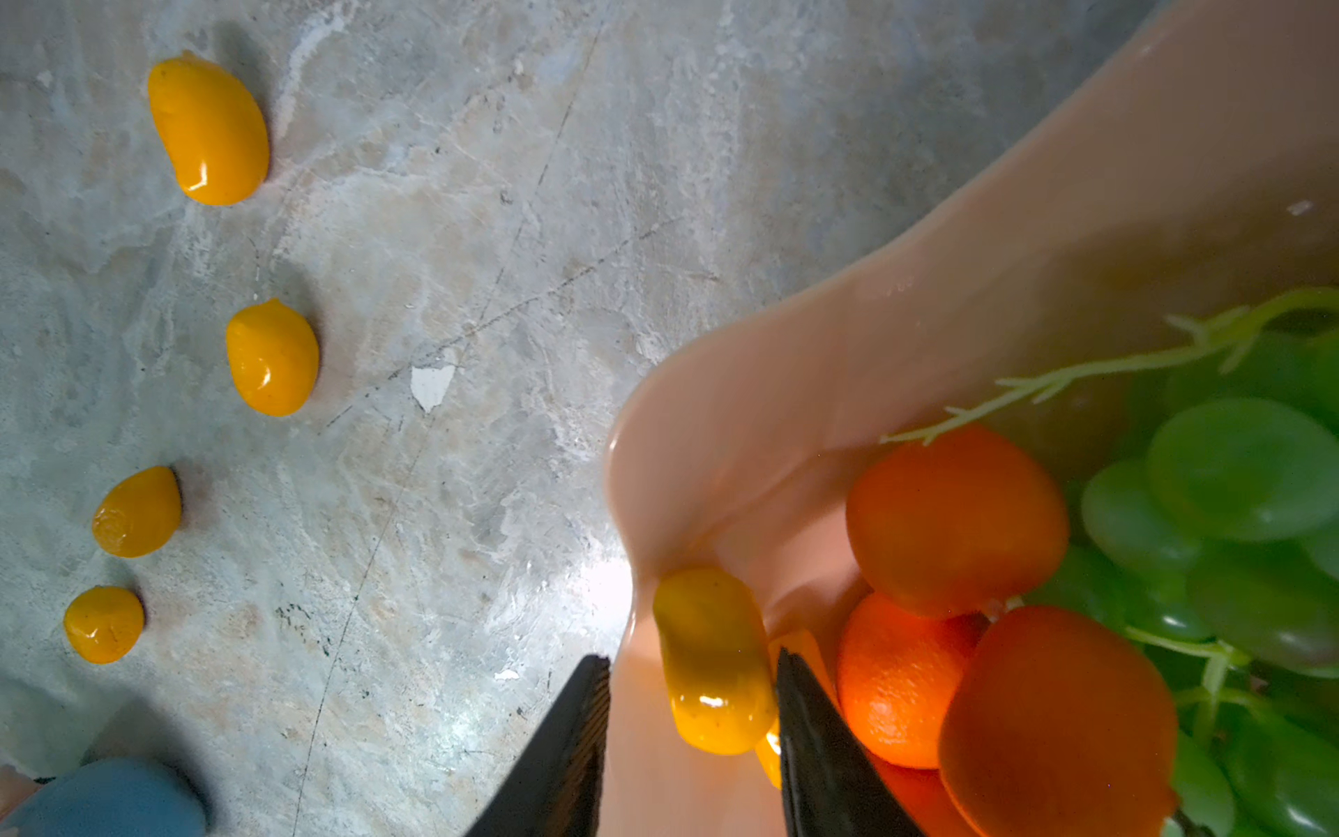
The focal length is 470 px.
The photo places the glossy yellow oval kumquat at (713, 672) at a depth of 94 mm.
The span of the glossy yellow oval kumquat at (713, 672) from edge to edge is 22 mm.
